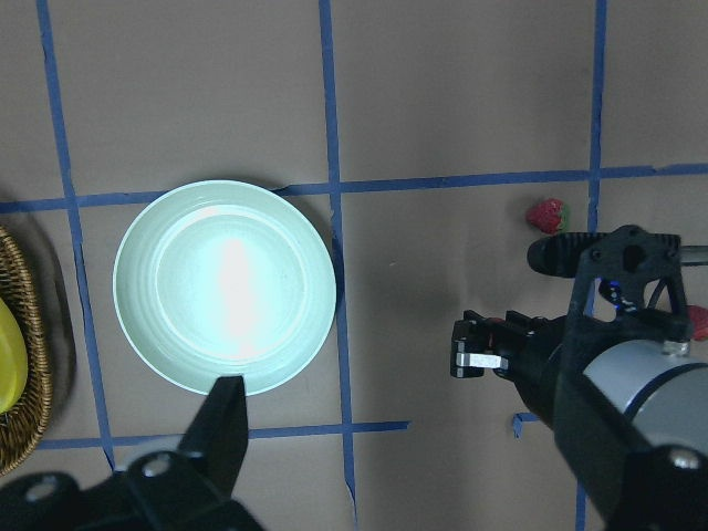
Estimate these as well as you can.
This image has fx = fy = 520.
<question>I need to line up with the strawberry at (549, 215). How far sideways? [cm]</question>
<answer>14.4 centimetres to the right</answer>
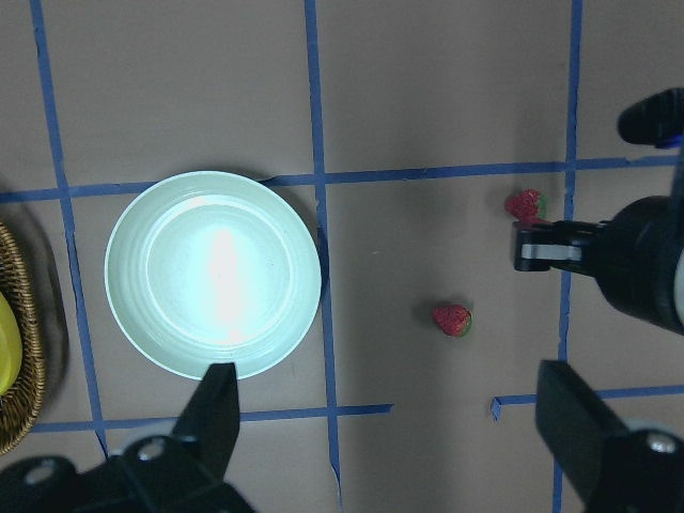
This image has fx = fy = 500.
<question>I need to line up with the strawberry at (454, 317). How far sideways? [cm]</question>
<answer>8.0 centimetres to the right</answer>
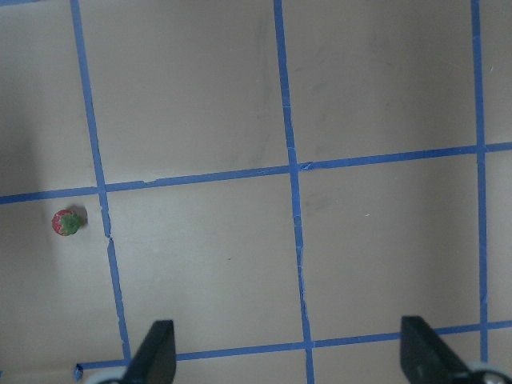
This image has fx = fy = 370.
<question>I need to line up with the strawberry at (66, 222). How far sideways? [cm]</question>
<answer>24.6 centimetres to the left</answer>
